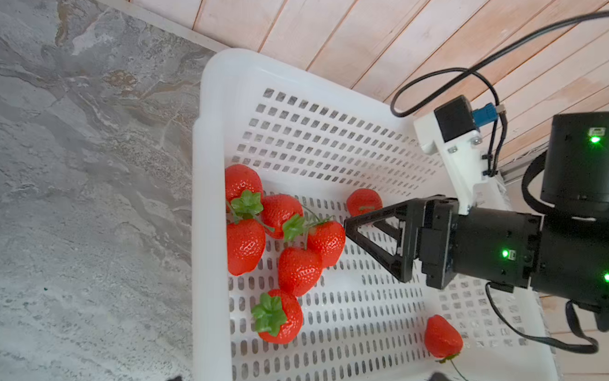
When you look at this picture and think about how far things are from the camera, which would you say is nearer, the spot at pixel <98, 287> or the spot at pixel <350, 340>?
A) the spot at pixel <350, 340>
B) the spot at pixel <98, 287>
B
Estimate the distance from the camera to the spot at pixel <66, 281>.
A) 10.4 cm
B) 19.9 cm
B
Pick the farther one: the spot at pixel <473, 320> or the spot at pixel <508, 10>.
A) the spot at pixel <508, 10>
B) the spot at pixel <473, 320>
A
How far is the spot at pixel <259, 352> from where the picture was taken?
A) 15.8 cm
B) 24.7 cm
B
